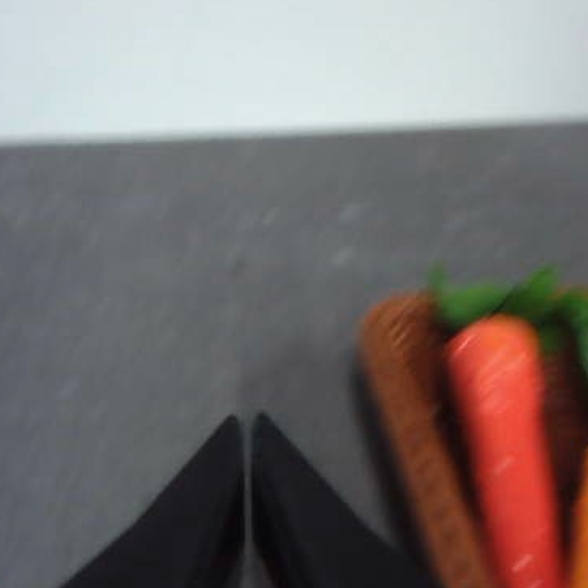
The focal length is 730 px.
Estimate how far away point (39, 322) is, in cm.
47.1
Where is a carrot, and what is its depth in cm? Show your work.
Location: (495, 355)
Endpoints: (477, 483), (549, 471)
Size in the image = √((549 − 477)² + (483 − 471)²) = 73 px
Actual size ≈ 2.9 cm
Distance = focal length × actual size / size in the image = 730 × 2.9 / 73 = 29.0 cm
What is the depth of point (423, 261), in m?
0.527
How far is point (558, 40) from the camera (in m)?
0.739
